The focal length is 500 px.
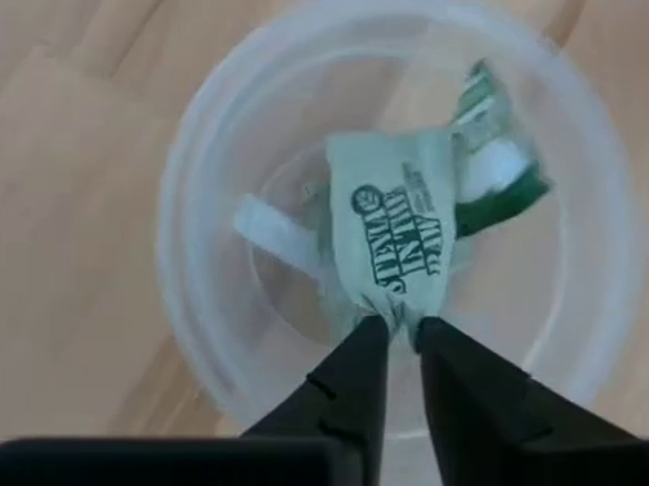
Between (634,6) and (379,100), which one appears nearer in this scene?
(379,100)

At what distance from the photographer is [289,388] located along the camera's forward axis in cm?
14.6

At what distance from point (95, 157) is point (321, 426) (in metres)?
0.113

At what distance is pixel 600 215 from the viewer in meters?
0.175

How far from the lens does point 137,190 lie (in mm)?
143

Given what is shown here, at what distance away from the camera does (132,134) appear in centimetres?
14.4

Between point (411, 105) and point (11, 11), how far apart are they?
0.384 feet

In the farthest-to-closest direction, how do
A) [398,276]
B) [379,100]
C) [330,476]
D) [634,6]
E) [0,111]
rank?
[634,6] → [379,100] → [0,111] → [398,276] → [330,476]

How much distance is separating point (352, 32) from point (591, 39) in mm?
93

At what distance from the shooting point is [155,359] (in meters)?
0.141

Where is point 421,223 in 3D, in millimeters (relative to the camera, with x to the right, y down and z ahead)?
(22, -4, 110)

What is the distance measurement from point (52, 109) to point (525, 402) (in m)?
0.138

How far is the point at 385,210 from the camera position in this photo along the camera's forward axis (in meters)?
0.111

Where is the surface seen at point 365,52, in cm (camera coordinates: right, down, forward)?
(1.4, -6.1, 15.9)

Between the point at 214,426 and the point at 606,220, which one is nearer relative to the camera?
the point at 214,426

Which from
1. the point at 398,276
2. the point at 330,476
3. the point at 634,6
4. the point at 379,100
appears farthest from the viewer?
the point at 634,6

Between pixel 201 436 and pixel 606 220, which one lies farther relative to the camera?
pixel 606 220

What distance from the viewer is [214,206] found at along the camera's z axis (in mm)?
145

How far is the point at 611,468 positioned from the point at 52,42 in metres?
0.160

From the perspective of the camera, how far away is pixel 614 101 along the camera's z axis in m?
0.179

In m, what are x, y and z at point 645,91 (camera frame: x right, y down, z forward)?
(0.123, -0.058, 0.183)

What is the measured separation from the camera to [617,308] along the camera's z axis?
17.4 cm
